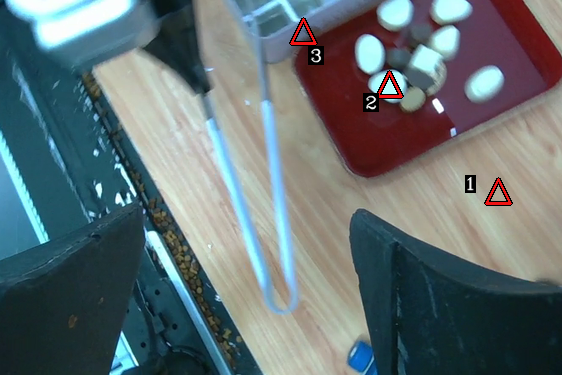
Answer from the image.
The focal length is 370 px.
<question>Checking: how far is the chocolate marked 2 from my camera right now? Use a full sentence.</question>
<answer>The z-distance from the camera to the chocolate marked 2 is 0.371m.</answer>
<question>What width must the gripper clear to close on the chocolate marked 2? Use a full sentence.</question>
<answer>A grasp on the chocolate marked 2 requires a jaw opening of about 0.036m.</answer>
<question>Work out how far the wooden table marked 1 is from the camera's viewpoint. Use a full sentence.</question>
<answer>The distance between the camera and the wooden table marked 1 comes out to 0.365m.</answer>
